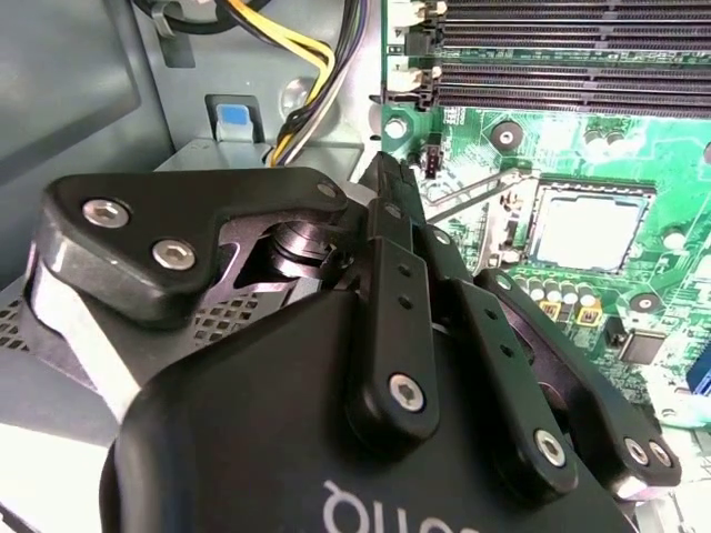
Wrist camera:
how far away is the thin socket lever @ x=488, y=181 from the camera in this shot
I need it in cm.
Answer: 18.3 centimeters.
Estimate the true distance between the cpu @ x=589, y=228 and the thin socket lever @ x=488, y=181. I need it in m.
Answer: 0.045 meters.
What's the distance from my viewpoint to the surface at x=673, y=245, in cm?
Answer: 17.8 centimeters.
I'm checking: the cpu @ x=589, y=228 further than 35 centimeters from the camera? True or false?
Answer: False.
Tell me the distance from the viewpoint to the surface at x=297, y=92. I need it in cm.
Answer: 19.0 centimeters.
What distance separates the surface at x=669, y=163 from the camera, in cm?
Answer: 16.3 centimeters.
